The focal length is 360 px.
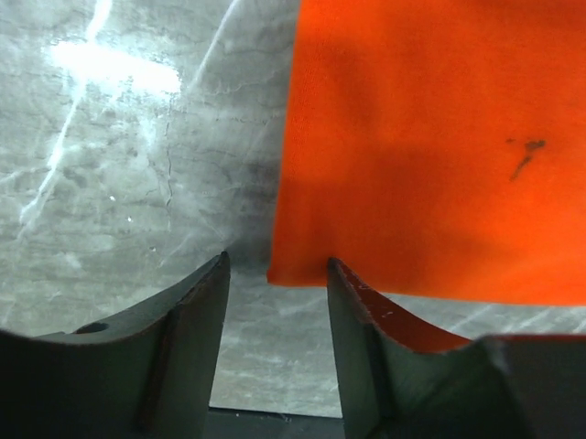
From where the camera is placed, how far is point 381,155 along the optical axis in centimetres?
12.1

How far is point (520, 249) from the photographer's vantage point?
14.0 cm

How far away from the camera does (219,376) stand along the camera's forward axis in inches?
7.93

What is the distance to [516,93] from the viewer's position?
10.8cm

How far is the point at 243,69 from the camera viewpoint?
0.367 ft

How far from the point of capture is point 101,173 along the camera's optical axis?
5.05 inches

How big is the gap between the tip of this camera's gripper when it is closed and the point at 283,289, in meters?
0.02

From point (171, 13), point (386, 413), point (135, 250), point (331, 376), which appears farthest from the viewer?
point (331, 376)

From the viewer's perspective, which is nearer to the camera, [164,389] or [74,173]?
[164,389]

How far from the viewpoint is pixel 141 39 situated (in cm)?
10.5

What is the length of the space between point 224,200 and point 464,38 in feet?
0.31

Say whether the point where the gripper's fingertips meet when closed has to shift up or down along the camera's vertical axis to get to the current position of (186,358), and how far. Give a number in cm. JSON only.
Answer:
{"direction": "down", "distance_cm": 1.8}

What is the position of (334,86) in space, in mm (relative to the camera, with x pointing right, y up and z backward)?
(13, 41, -109)

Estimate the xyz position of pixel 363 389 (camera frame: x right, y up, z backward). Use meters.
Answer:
(0.015, -0.034, -0.073)

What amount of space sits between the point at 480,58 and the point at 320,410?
213 mm

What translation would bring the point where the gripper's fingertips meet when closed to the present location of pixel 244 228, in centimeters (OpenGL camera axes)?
(-1.3, 1.5, 0.4)

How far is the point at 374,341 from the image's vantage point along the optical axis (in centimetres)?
6.8

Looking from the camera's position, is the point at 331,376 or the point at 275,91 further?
the point at 331,376

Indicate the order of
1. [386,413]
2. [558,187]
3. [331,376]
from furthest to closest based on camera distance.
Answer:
[331,376], [558,187], [386,413]

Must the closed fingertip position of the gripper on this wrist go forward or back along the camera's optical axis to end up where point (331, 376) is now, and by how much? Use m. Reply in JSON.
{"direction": "forward", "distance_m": 0.059}

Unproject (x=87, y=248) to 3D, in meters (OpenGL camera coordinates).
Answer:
(-0.084, -0.011, -0.147)

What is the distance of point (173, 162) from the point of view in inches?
5.03

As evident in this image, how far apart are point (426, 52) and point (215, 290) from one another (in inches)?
3.92

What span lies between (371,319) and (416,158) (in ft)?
0.21

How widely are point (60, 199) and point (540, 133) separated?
0.17m

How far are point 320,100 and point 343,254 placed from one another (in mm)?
62
